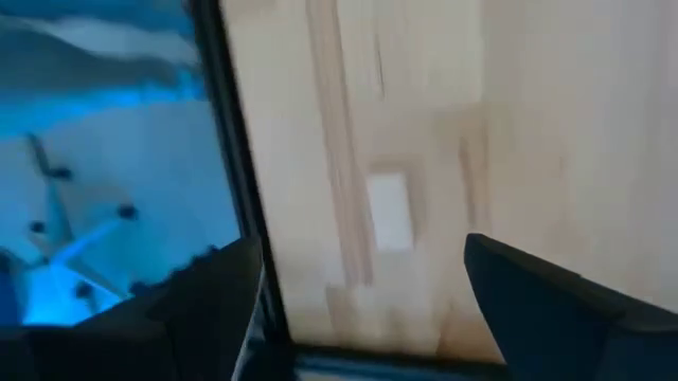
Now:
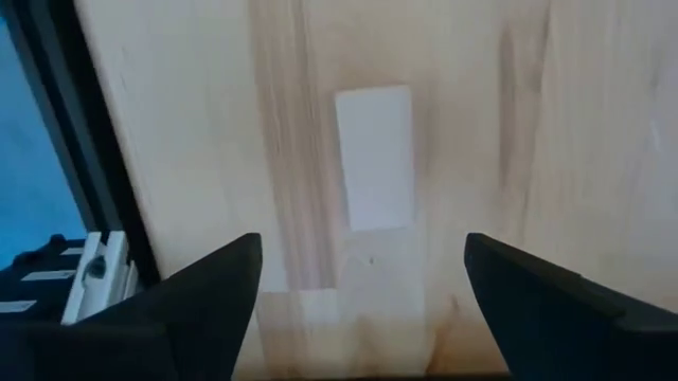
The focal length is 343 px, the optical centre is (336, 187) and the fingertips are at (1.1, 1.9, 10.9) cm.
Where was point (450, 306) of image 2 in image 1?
[448, 307]
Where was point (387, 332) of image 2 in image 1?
[408, 320]
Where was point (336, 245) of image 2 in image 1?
[373, 260]
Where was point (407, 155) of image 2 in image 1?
[409, 207]
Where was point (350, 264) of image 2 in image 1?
[380, 273]
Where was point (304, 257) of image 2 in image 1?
[355, 267]
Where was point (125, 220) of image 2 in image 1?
[260, 234]
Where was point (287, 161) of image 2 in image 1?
[344, 210]
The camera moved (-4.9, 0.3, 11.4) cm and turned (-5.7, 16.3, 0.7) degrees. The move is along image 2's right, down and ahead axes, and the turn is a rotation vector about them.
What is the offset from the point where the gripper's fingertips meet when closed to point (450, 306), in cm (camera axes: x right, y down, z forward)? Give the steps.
Same point in image 1: (448, 307)
Lens distortion: small
Without the rotation = (448, 307) rotated by (5.7, -16.3, -0.7) degrees = (346, 264)
Shift in x = 346 − 450 = -104 px
Pixels from centre = 346 − 336 = 10 px
Depth = (focal length × move right − pixels from centre × move ahead) ÷ shift = (343 × (-4.9) − 10 × 11.4) ÷ (-104) = (-1680.7 − 114) ÷ (-104) = -1794.7 ÷ (-104) = 17.3 cm
Right of the camera = (x − centre x) × depth ÷ focal length = (450 − 336) × 17.3 ÷ 343 = 5.7 cm
Down from the camera = (y − centre y) × depth ÷ focal length = (306 − 187) × 17.3 ÷ 343 = 6.0 cm
From the fingertips = (right, down, depth) − fingertips = (5.7, 6.0, 17.3) − (1.1, 1.9, 10.9) = (4.6, 4.1, 6.4) cm
Between the fingers? no
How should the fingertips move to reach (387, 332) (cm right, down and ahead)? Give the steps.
Same point in image 1: (408, 320)
Lens distortion: small
Without the rotation = (408, 320) rotated by (5.7, -16.3, -0.7) degrees = (310, 280)
Shift in x = 310 − 387 = -77 px
Pixels from centre = 310 − 336 = -26 px
Depth = (focal length × move right − pixels from centre × move ahead) ÷ shift = (343 × (-4.9) − (-26) × 11.4) ÷ (-77) = (-1680.7 − (-296.4)) ÷ (-77) = -1384.3 ÷ (-77) = 18.0 cm
Right of the camera = (x − centre x) × depth ÷ focal length = (387 − 336) × 18.0 ÷ 343 = 2.7 cm
Down from the camera = (y − centre y) × depth ÷ focal length = (332 − 187) × 18.0 ÷ 343 = 7.6 cm
From the fingertips = (right, down, depth) − fingertips = (2.7, 7.6, 18.0) − (1.1, 1.9, 10.9) = (1.6, 5.7, 7.1) cm
Between the fingers? no
